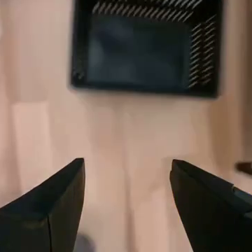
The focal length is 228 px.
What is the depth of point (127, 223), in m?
0.300
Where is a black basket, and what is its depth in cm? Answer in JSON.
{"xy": [146, 45], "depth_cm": 28.6}
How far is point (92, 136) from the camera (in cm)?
28.9
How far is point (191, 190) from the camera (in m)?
0.085
